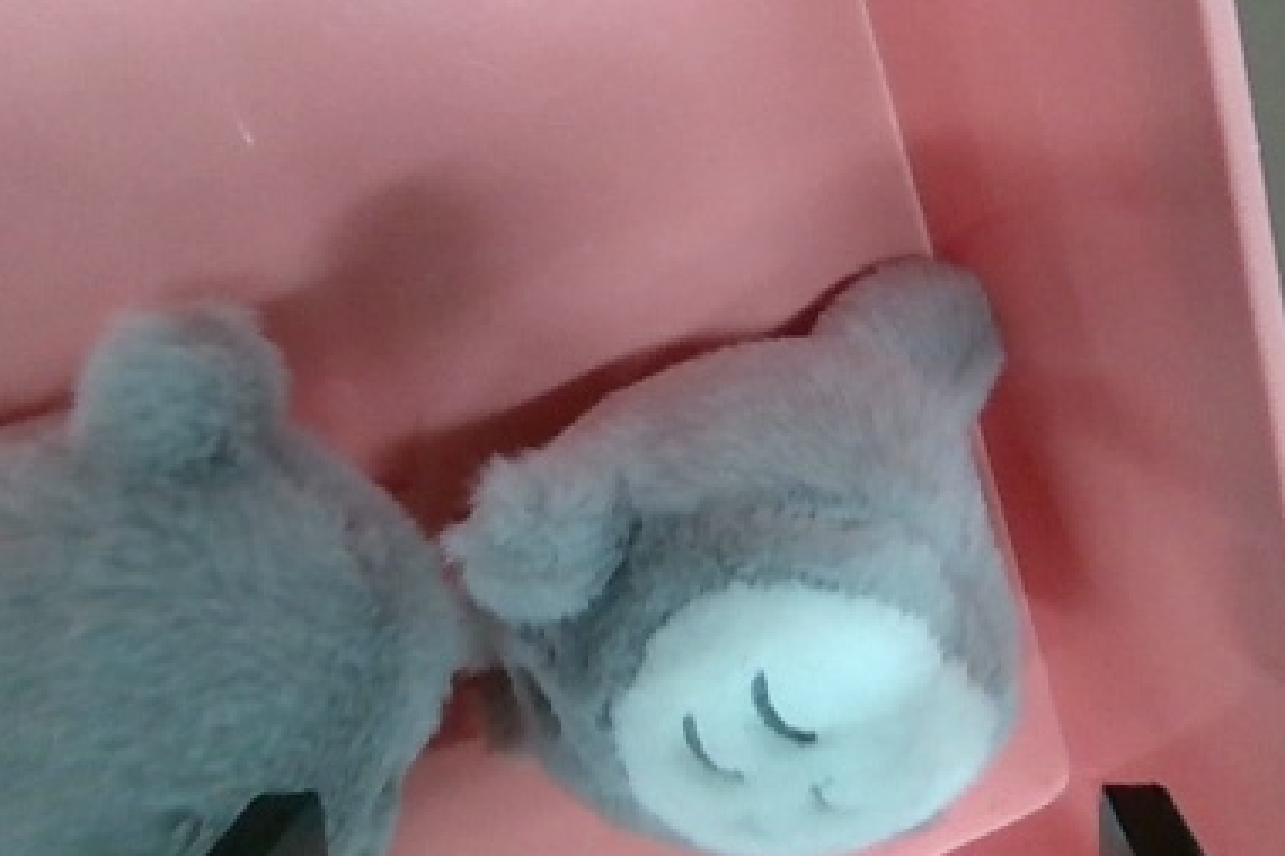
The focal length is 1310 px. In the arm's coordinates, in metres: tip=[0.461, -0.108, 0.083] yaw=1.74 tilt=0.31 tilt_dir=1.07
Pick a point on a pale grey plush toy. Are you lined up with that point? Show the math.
Pale grey plush toy: at (103, 624)
Where the gripper would land: (693, 749)
Offset right in the picture ≈ -0.075 m
Offset up in the picture ≈ 0.021 m
Picture right, in the arm's axes = (cos(yaw), sin(yaw)) = (cos(1.74), sin(1.74)) = (-0.168, 0.986)
Picture up, in the arm's axes = (-sin(yaw), cos(yaw)) = (-0.986, -0.168)
Move = offset right · picture right + offset up · picture up = -0.075 · (-0.168, 0.986) + 0.021 · (-0.986, -0.168) = (-0.008, -0.077) m
Target = tip + move = (0.461, -0.108) + (-0.008, -0.077) = (0.453, -0.185) m
Length of the move = √((-0.008)² + (-0.077)²) = 0.077 m
Lined up (within 0.02 m)? 0.077 ≥ 0.02, so no
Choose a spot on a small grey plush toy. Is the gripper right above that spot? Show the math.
Small grey plush toy: at (742, 583)
Where the gripper would land: (693, 749)
Offset right in the picture ≈ 0.007 m
Offset up in the picture ≈ 0.024 m
Picture right, in the arm's axes = (cos(yaw), sin(yaw)) = (cos(1.74), sin(1.74)) = (-0.168, 0.986)
Picture up, in the arm's axes = (-sin(yaw), cos(yaw)) = (-0.986, -0.168)
Move = offset right · picture right + offset up · picture up = 0.007 · (-0.168, 0.986) + 0.024 · (-0.986, -0.168) = (-0.025, 0.003) m
Target = tip + move = (0.461, -0.108) + (-0.025, 0.003) = (0.436, -0.105) m
Length of the move = √((-0.025)² + 0.003²) = 0.025 m
Lined up (within 0.02 m)? 0.025 ≥ 0.02, so no
